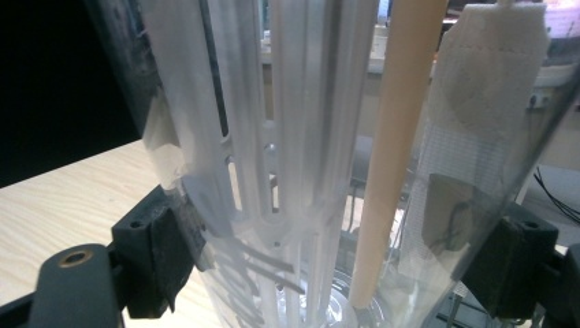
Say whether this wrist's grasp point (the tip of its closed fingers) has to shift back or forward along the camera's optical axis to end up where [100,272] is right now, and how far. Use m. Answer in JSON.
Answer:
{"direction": "back", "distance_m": 0.055}

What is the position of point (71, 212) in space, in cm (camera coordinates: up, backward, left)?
(-6.8, -42.2, 31.1)

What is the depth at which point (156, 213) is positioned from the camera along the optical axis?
72 mm

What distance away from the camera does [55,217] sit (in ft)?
1.350

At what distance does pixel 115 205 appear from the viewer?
435 mm

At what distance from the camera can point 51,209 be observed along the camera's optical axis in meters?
0.430

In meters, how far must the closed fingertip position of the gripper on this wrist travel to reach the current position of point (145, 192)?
0.427

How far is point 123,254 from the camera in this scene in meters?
0.068

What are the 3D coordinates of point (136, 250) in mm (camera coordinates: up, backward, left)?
(-20, -67, 35)

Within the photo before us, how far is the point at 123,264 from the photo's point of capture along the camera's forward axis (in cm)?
6.8

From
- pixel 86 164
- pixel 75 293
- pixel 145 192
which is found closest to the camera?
pixel 75 293

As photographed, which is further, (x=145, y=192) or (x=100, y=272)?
(x=145, y=192)

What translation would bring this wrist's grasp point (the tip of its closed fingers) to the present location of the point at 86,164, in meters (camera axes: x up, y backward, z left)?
(0.009, -0.451, 0.395)

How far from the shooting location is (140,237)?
6.6 centimetres

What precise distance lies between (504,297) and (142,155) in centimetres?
62.9

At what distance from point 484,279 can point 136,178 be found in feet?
1.748

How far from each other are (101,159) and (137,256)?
24.17 inches

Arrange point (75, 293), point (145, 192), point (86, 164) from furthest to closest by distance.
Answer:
1. point (86, 164)
2. point (145, 192)
3. point (75, 293)

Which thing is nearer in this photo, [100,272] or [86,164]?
[100,272]

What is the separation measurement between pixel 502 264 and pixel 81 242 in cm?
43.1

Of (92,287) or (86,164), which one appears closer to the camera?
(92,287)

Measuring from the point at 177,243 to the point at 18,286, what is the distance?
35.4 centimetres

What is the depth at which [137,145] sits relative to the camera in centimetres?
63.7

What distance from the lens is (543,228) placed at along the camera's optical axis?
0.065 m

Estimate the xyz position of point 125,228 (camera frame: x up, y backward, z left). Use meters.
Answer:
(-0.014, -0.066, 0.037)

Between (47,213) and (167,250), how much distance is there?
0.471 metres
